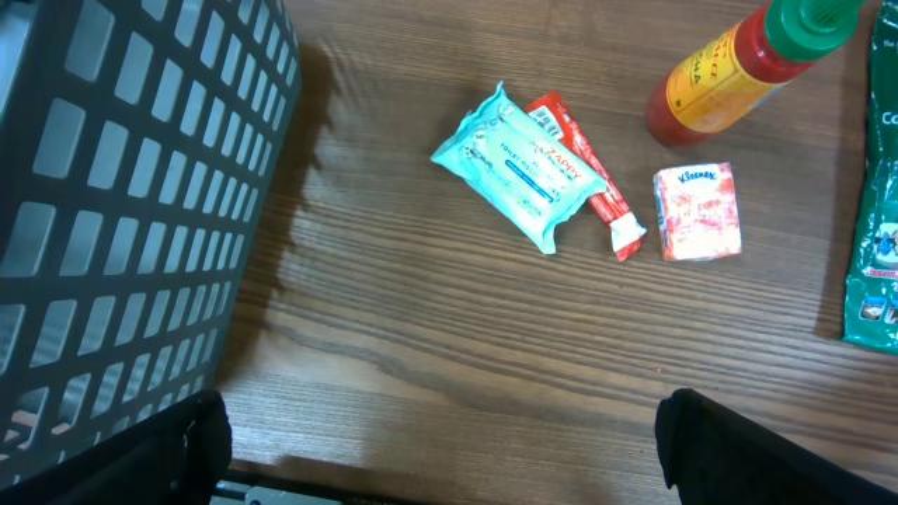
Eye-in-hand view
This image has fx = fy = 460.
If I want to set a napkin beside the wipes pack at x=500, y=153 on the side away from the bottle at x=727, y=77, which side of the wipes pack at x=500, y=153 is that in the image, right or left? Answer in JSON.
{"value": "left"}
To get the grey plastic lattice basket at x=150, y=84 out of the picture by the shortest sideways route, do I slide it left or right? Answer in JSON.
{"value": "left"}
